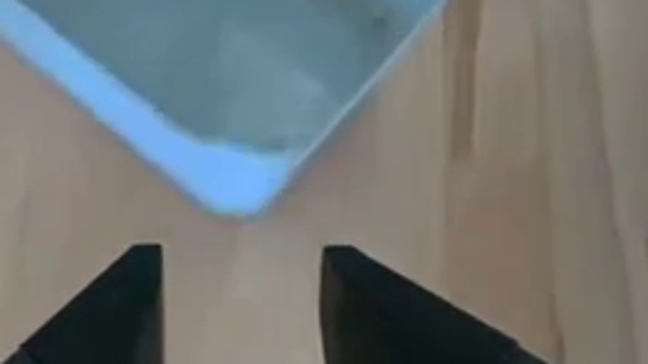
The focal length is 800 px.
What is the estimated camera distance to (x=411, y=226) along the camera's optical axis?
1.252ft

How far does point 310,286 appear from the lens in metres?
0.358

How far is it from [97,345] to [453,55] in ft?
1.219

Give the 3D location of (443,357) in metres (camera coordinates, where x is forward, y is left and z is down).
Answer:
(0.076, -0.010, 0.016)

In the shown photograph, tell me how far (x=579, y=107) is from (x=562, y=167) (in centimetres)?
3.7

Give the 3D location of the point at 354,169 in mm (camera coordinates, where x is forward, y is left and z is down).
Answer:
(386, -12, -6)

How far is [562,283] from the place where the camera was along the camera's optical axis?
38.9 cm

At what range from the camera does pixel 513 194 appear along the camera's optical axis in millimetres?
401

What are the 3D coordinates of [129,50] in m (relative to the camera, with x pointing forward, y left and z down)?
(0.382, 0.095, -0.064)

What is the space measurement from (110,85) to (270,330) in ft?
0.406

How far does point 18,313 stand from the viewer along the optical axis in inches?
12.67

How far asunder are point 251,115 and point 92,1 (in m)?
0.100

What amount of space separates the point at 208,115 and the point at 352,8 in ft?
0.311

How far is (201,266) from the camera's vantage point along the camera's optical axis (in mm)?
349

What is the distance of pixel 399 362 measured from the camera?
0.283ft

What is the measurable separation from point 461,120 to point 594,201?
0.072 metres

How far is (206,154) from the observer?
309 millimetres

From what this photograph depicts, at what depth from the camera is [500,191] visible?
40.0 centimetres
